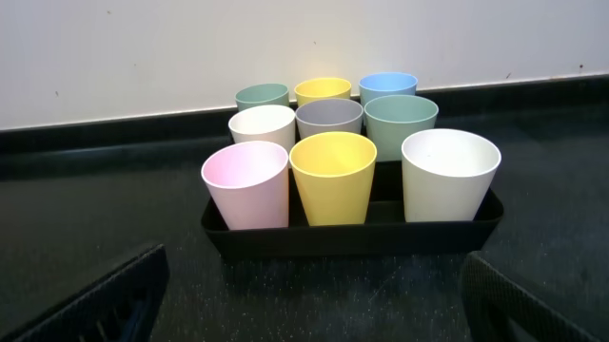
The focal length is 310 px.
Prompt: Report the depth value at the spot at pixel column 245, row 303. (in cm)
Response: Roughly 25.3 cm

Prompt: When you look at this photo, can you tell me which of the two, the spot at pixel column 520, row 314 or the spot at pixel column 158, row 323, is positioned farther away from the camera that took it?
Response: The spot at pixel column 158, row 323

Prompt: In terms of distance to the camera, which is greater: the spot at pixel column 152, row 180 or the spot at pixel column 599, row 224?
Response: The spot at pixel column 152, row 180

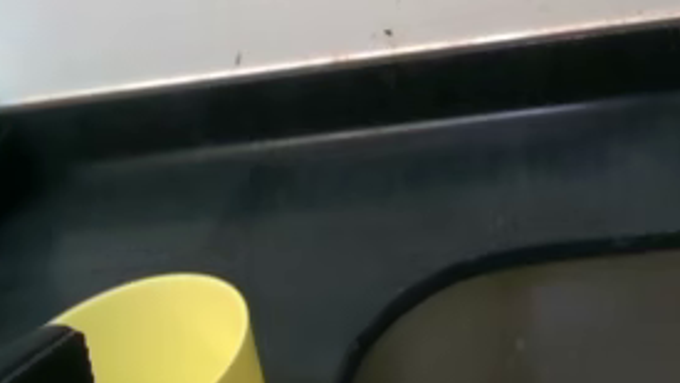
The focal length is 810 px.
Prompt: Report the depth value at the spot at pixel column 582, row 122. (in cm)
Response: Roughly 45.5 cm

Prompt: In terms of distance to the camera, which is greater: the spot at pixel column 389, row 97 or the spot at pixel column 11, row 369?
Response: The spot at pixel column 389, row 97

